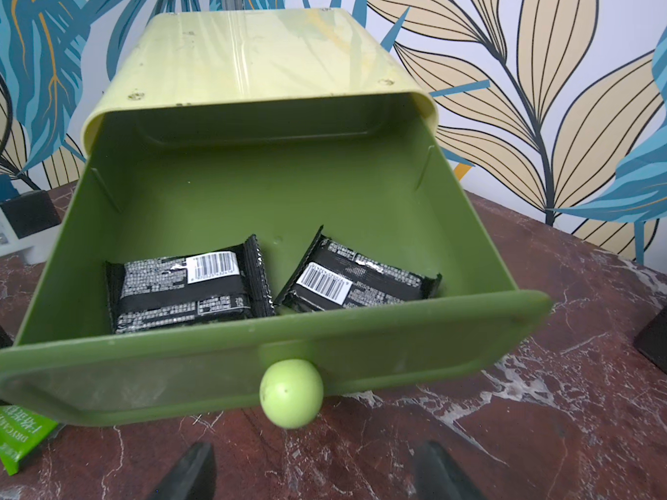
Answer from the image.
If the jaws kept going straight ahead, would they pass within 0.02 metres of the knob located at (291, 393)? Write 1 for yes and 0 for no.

1

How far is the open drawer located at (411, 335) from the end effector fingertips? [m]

The fingertips are 0.051 metres from the open drawer located at (411, 335).

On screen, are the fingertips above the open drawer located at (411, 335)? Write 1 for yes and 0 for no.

0.

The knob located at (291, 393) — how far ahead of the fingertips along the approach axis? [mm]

22 millimetres.

